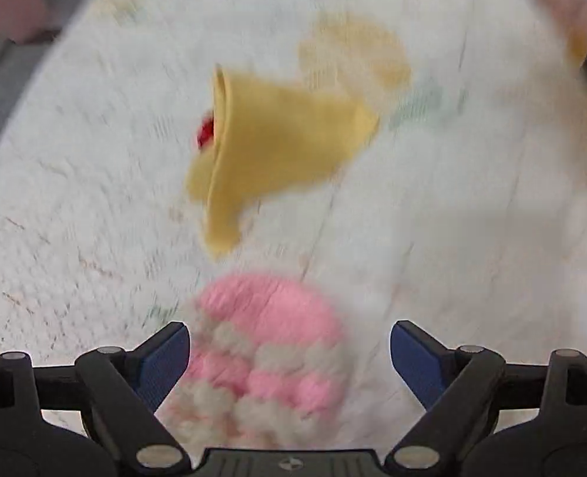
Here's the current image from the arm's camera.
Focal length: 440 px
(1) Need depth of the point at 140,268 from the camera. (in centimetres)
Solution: About 23.6 centimetres.
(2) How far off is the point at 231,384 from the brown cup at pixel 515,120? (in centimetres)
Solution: I'd need a view that shows the brown cup, and this one doesn't.
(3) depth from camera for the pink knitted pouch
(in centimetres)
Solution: About 20.8 centimetres.
